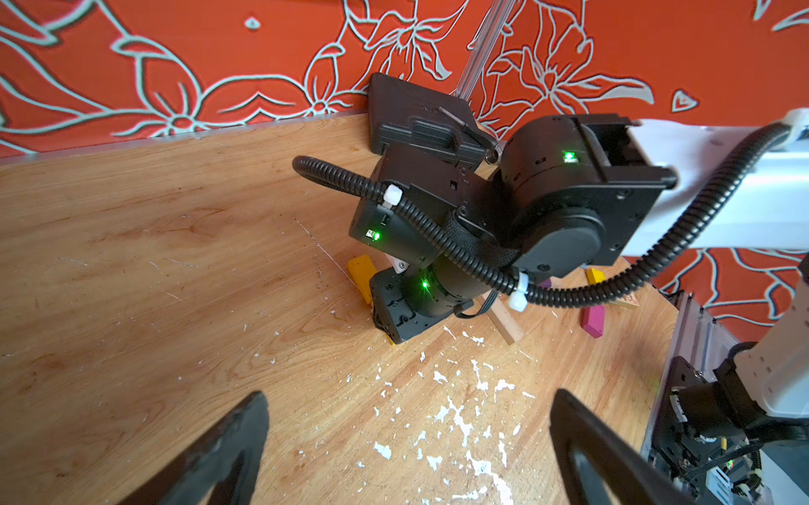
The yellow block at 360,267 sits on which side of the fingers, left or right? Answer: left
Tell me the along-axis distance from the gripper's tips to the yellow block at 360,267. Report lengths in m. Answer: 0.265 m
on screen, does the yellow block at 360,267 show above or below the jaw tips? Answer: above
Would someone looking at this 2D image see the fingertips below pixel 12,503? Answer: no
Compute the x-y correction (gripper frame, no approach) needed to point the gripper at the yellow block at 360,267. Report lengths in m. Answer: left by 0.065 m / down by 0.111 m
